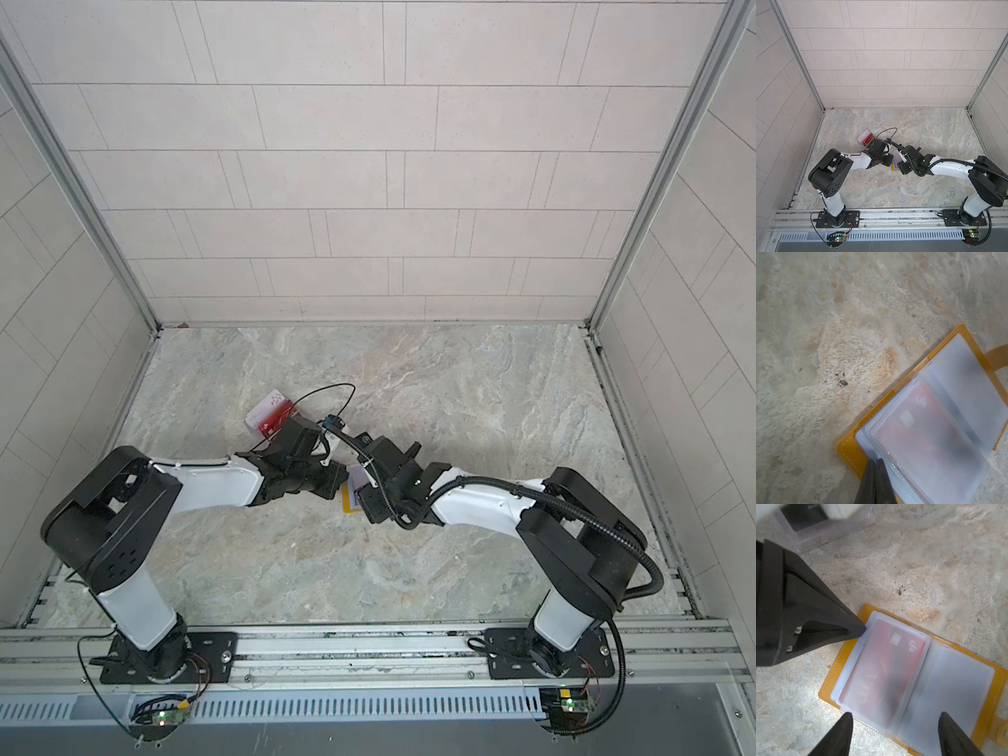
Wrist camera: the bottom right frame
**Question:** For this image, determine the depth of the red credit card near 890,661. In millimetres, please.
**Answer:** 140 mm.

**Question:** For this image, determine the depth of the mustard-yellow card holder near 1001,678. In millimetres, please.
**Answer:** 137 mm.

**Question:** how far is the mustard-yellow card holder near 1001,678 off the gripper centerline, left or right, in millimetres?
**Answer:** 106 mm right.

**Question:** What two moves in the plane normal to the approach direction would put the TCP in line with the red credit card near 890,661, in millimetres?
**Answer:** 1 mm left, then 7 mm up.

